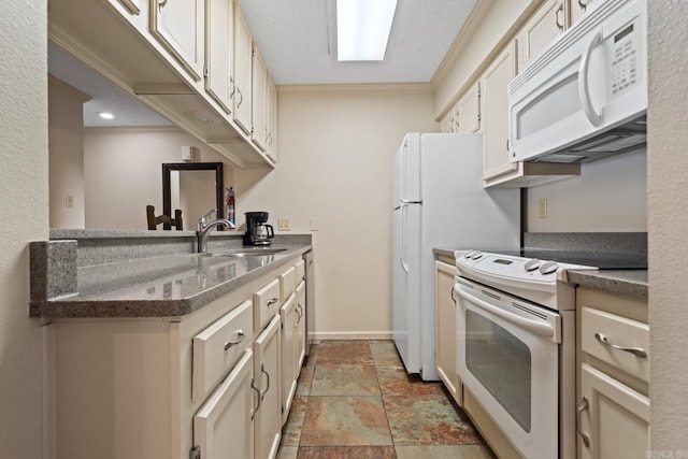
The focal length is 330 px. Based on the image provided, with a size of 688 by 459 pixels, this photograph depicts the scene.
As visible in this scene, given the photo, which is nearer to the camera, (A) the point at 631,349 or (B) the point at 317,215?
(A) the point at 631,349

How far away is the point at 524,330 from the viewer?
1128mm

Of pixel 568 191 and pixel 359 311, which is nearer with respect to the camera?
pixel 568 191

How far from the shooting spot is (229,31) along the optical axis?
1829mm

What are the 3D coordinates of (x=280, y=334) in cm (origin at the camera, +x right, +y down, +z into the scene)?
(-28, 46, 146)

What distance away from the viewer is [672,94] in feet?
1.32

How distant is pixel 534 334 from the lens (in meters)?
1.07

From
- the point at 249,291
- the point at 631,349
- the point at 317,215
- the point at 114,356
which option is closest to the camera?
the point at 114,356

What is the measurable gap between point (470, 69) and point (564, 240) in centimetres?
134

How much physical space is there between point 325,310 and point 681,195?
2930 millimetres

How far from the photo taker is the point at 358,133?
3.15 m

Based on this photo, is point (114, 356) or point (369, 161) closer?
point (114, 356)

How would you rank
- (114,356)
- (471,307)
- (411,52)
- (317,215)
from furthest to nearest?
(317,215)
(411,52)
(471,307)
(114,356)

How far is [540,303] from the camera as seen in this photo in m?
1.06

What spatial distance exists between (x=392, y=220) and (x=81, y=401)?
2.63 meters

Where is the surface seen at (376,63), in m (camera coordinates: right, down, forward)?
(0.27, -1.35, 2.72)

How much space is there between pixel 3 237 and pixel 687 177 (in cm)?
96

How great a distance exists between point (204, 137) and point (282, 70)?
1042 mm

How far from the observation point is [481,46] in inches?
86.1

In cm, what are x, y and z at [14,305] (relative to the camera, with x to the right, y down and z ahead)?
(-54, 12, 55)

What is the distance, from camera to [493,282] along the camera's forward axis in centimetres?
131

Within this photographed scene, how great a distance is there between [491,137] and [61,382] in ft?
7.18

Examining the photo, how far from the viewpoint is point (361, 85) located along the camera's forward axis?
3109 millimetres
